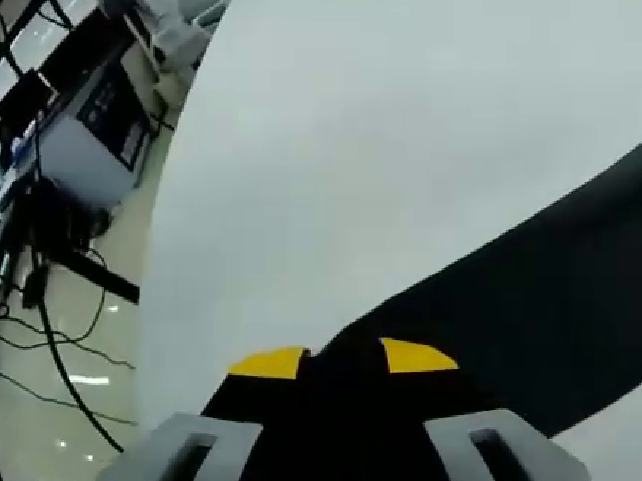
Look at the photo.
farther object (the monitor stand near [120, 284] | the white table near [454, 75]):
The monitor stand
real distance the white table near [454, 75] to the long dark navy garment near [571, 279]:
19 cm
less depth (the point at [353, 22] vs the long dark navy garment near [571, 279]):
The long dark navy garment near [571, 279]
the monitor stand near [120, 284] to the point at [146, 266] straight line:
31 cm
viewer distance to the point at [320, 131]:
23 cm
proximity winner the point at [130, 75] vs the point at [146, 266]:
The point at [146, 266]
